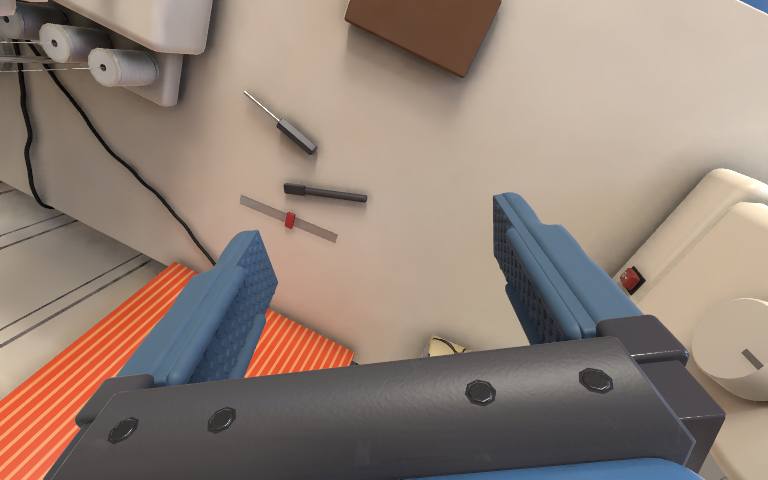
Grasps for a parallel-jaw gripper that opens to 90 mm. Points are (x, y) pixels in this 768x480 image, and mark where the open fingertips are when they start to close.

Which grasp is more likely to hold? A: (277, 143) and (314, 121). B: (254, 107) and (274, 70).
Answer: A

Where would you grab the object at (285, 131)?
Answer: [[276, 132], [289, 110]]

